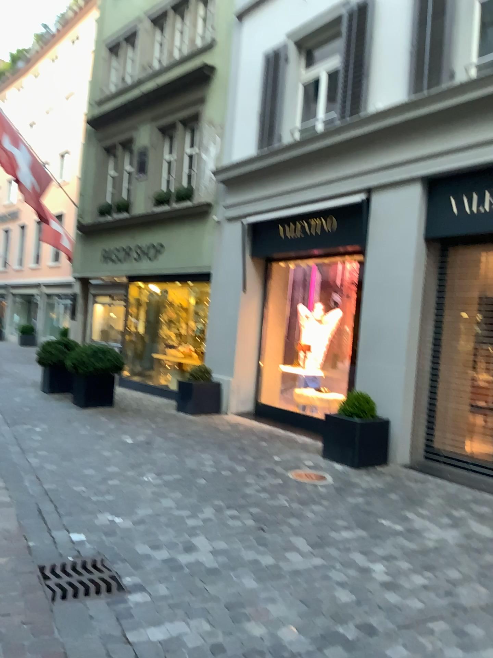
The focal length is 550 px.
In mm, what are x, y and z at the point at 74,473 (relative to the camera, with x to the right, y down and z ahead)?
(-1466, 1293, 4684)

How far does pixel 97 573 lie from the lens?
2.90 meters

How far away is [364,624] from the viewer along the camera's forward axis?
2537mm

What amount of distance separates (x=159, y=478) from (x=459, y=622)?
2680 mm

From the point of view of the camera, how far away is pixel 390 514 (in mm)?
4109

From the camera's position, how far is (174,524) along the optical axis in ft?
12.0

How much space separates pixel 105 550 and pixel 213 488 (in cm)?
137

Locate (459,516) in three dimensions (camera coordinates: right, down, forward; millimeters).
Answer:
(1607, 1461, 4105)

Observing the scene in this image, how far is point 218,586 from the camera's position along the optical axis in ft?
9.29

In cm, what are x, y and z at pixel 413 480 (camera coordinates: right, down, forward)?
(152, 144, 495)

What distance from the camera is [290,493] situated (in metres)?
4.45

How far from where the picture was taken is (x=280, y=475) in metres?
4.92

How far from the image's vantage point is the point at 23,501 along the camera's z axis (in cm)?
394

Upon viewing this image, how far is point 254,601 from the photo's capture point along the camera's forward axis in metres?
2.69
